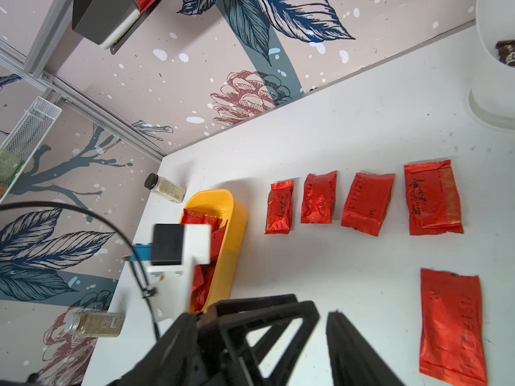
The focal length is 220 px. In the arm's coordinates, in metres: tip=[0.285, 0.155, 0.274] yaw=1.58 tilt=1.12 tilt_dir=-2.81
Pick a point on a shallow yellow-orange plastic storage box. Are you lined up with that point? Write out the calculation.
Shallow yellow-orange plastic storage box: at (215, 203)
Going straight down, the gripper lands at: (373, 341)
Gap right in the picture ≈ -0.276 m
Gap up in the picture ≈ 0.260 m
Picture right, in the arm's axes = (cos(yaw), sin(yaw)) = (cos(1.58), sin(1.58)) = (-0.009, 1.000)
Picture up, in the arm's axes = (-sin(yaw), cos(yaw)) = (-1.000, -0.009)
Move = gap right · picture right + gap up · picture up = -0.276 · (-0.009, 1.000) + 0.260 · (-1.000, -0.009) = (-0.258, -0.278) m
Goal = tip + move = (0.285, 0.155) + (-0.258, -0.278) = (0.027, -0.123) m
Distance to move = √((-0.258)² + (-0.278)²) = 0.379 m
Lined up (within 0.02 m)? 0.379 ≥ 0.02, so no
